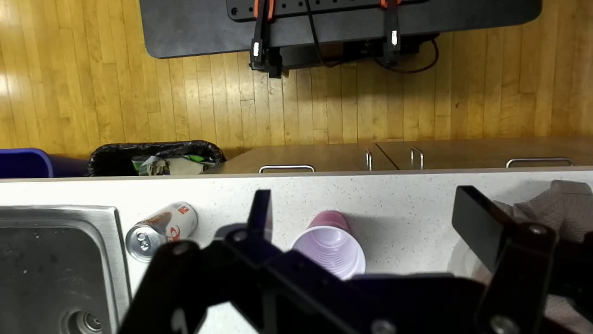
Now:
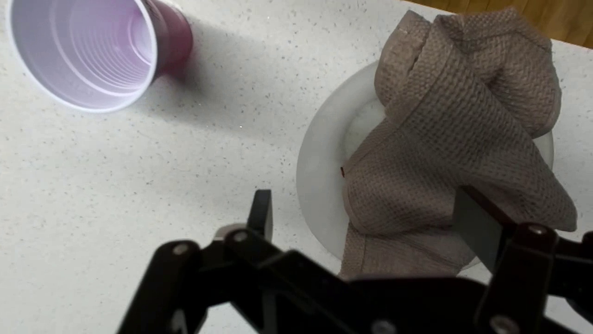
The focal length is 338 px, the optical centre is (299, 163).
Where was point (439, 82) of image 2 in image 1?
hidden
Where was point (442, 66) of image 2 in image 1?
hidden
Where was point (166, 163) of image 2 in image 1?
hidden
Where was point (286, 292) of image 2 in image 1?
on the gripper
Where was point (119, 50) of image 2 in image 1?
[313, 247]
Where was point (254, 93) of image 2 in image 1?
[394, 248]
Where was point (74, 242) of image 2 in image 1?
out of view
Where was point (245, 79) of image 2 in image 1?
[386, 241]
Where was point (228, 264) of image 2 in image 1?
on the gripper
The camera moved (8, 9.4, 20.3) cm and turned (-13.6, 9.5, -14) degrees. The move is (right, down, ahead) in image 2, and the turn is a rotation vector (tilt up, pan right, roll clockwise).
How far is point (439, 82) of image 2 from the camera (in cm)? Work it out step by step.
In image 1: hidden, so can't triangulate
Depth by eye ≈ 20.8 cm
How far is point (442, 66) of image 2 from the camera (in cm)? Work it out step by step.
In image 1: hidden, so can't triangulate
Depth by eye ≈ 20.4 cm
